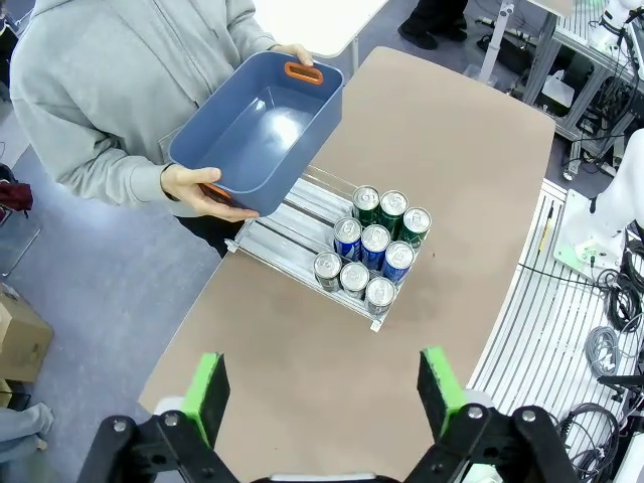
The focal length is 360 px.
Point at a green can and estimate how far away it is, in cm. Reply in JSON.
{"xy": [417, 220], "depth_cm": 64.1}
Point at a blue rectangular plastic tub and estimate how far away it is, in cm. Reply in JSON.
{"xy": [260, 130], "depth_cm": 64.6}
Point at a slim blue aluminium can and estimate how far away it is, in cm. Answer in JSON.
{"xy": [376, 236], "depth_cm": 63.7}
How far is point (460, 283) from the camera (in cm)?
73.8
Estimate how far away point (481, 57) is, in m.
2.142
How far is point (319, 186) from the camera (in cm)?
84.2
